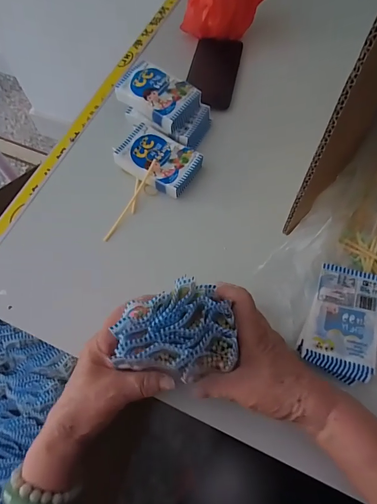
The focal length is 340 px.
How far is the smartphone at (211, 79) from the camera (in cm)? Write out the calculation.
Opposite edges: (228, 39), (212, 109)
Physical size across the view ≈ 11.6 cm
Apparent size = √((228 − 212)² + (109 − 39)²) = 72 px
Depth = focal length × physical size ÷ apparent size = 340 × 11.6 ÷ 72 = 54.8 cm
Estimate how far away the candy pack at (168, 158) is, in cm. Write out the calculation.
Opposite edges: (122, 142), (193, 179)
Physical size across the view ≈ 11.0 cm
Apparent size = √((193 − 122)² + (179 − 142)²) = 80 px
Depth = focal length × physical size ÷ apparent size = 340 × 11.0 ÷ 80 = 46.8 cm
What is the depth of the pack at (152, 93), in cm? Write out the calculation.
Opposite edges: (125, 73), (190, 118)
Physical size across the view ≈ 11.1 cm
Apparent size = √((190 − 125)² + (118 − 73)²) = 79 px
Depth = focal length × physical size ÷ apparent size = 340 × 11.1 ÷ 79 = 47.8 cm
